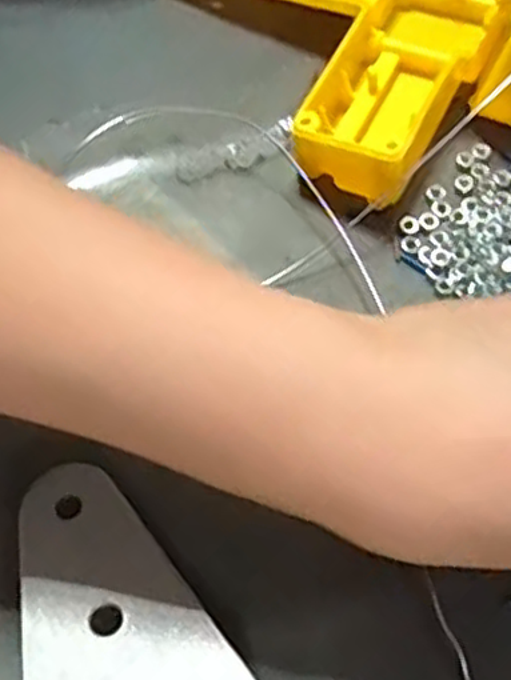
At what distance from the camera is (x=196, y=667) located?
0.221 m

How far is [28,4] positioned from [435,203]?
20.2 centimetres

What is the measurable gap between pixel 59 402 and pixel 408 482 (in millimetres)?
81

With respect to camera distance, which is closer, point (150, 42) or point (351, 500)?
point (351, 500)

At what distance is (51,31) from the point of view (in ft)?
1.174

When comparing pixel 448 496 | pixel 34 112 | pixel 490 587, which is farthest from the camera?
pixel 34 112

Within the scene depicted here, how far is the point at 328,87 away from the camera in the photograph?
1.056 ft

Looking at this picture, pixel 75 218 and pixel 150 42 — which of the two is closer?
pixel 75 218

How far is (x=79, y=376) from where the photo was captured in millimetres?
184

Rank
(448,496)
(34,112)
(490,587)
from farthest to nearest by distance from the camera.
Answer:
1. (34,112)
2. (490,587)
3. (448,496)

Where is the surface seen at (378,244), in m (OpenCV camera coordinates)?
(0.046, -0.035, 0.313)

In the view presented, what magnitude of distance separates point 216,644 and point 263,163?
0.187 m

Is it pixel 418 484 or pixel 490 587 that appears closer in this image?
pixel 418 484

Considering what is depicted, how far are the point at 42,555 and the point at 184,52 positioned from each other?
220 millimetres

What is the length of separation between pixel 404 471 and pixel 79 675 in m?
0.106

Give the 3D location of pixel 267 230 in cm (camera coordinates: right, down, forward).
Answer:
(0.4, -4.1, 31.3)

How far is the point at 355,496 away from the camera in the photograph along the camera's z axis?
0.190 meters

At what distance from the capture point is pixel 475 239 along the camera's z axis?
313 millimetres

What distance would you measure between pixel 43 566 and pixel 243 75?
0.705ft

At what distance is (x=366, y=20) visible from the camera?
1.101ft

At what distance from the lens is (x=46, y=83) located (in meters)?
0.339

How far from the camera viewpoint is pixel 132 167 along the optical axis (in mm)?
317

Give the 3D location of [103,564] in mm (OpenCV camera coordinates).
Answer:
(-45, 66, 242)
